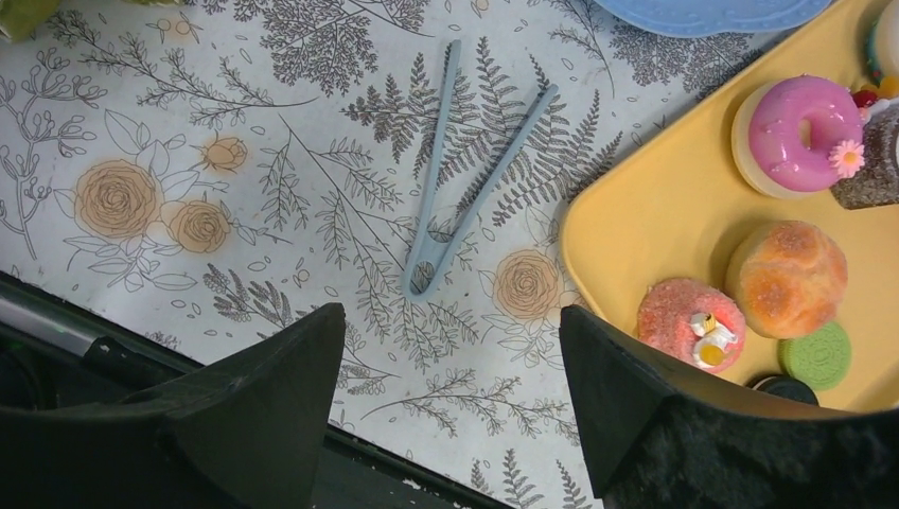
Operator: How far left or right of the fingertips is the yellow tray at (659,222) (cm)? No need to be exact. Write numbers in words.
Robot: Twelve centimetres right
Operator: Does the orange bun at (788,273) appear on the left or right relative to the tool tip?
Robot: Right
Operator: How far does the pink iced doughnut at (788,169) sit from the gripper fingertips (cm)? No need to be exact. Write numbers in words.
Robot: Twenty-two centimetres
